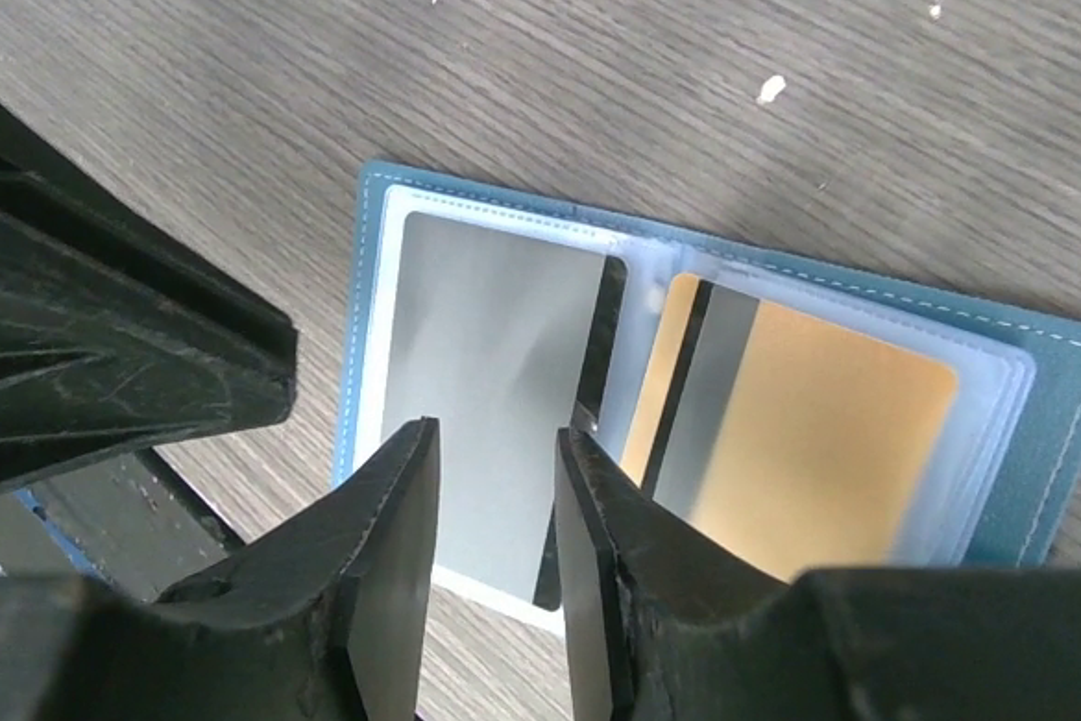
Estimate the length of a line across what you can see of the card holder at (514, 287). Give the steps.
Real size ≈ 15.6 cm
Opposite edges: (346, 363), (1052, 532)
Apparent size = √((1052 - 346)² + (532 - 363)²) = 726 px
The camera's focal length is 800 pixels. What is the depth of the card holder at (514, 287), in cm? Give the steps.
Distance from the camera = focal length · real size / apparent size = 800 · 15.6 / 726 = 17.2 cm
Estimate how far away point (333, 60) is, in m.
0.20
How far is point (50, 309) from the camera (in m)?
0.12
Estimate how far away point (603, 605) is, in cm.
7.9
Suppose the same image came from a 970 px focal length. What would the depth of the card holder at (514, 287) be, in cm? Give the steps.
Distance from the camera = focal length · real size / apparent size = 970 · 15.6 / 726 = 20.8 cm
